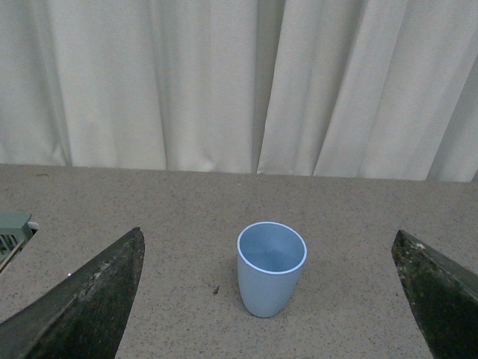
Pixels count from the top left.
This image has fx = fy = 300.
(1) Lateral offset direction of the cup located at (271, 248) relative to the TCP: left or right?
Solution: Right.
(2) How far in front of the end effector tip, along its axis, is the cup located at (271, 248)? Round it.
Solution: Close to 0.22 meters.
